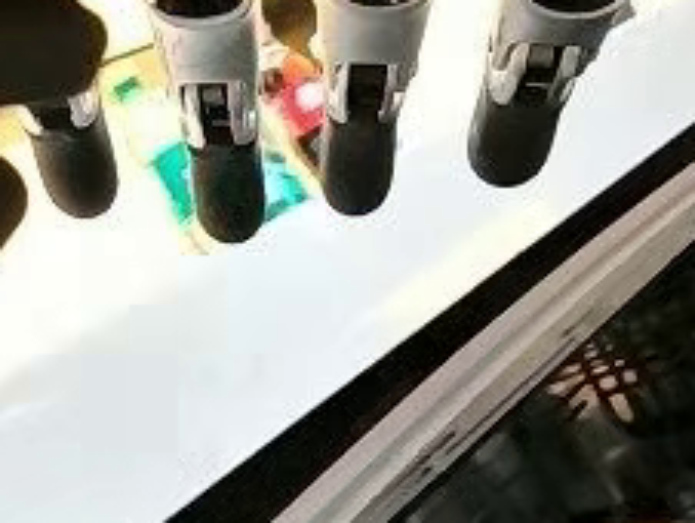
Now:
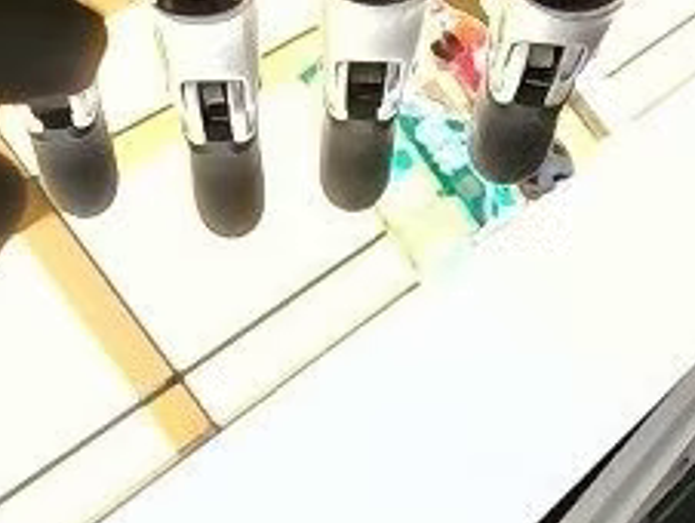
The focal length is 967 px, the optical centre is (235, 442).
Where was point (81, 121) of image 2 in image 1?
on the gripper
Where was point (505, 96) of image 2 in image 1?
on the gripper
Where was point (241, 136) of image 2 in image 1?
on the gripper
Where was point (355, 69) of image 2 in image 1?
on the gripper
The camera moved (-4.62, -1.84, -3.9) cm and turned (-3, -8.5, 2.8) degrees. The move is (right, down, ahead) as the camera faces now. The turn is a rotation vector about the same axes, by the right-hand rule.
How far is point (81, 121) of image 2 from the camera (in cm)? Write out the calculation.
Same point in image 1: it moves with the camera, so can't triangulate
Depth ~ 16.3 cm
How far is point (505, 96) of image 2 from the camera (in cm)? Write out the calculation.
Same point in image 1: it moves with the camera, so can't triangulate
Depth ~ 15.9 cm
